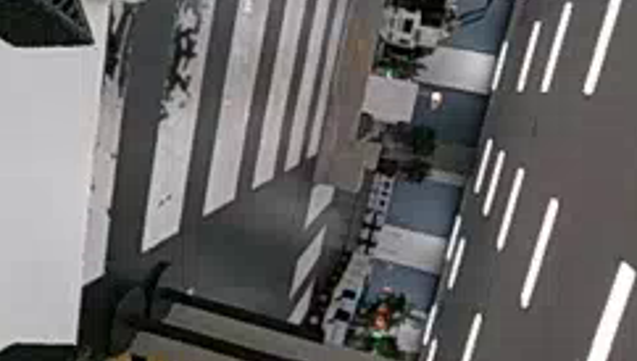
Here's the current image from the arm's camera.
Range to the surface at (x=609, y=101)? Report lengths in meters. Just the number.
5.357
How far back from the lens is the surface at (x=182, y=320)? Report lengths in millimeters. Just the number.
3198
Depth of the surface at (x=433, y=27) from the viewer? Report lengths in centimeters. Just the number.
956.4
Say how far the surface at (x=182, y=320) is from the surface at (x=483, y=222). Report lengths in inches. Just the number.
334.3
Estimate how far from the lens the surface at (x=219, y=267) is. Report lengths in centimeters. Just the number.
390.9
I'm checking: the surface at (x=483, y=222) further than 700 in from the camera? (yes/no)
no
